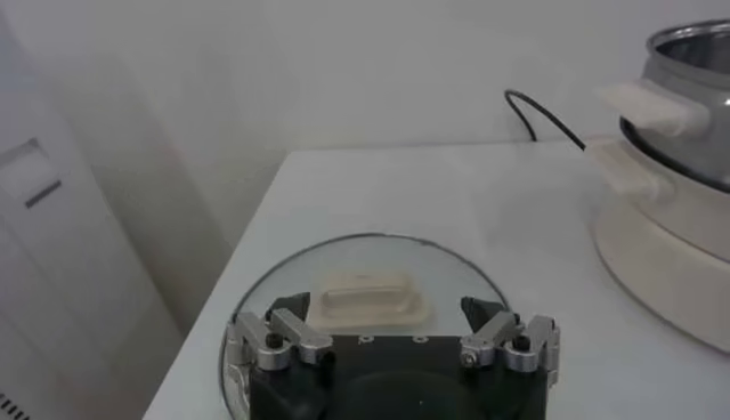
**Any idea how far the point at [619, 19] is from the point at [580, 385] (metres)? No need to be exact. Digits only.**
0.54

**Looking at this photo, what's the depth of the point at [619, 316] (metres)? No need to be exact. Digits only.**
0.36

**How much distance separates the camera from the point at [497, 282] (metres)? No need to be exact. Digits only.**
0.41

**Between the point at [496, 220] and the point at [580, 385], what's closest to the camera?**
point at [580, 385]

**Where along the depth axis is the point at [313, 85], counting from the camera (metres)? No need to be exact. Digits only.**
0.64

